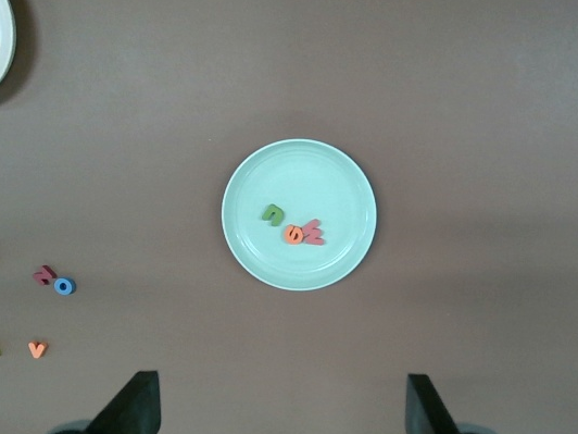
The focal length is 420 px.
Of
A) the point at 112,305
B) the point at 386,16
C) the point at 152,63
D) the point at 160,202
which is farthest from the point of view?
the point at 112,305

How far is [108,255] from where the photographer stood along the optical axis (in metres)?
0.605

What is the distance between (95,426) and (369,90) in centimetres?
49.0

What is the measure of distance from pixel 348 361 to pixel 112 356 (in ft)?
1.157

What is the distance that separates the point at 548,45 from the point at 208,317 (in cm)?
57.1

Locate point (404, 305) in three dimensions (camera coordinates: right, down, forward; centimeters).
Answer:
(16.3, 12.4, 57.9)

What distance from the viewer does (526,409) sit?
59.3 cm

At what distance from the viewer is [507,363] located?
581 mm

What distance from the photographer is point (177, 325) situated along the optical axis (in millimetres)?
618

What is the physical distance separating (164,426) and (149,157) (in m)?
0.416

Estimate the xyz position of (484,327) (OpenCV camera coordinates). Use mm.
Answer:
(277, 157, 574)

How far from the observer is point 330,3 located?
0.512 metres

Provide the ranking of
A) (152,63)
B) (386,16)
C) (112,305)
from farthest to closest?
(112,305)
(152,63)
(386,16)

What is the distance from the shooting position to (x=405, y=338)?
0.589 metres

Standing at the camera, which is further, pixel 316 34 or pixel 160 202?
pixel 160 202

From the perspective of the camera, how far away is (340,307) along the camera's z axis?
0.588 meters

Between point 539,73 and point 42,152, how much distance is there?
65.1cm

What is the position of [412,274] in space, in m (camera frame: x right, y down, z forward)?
(0.170, 0.080, 0.569)

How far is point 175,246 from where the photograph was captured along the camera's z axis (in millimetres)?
593

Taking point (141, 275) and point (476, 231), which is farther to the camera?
point (141, 275)

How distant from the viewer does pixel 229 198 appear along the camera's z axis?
0.548 metres

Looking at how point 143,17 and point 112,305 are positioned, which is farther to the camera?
point 112,305

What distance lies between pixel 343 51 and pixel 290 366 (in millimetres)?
439
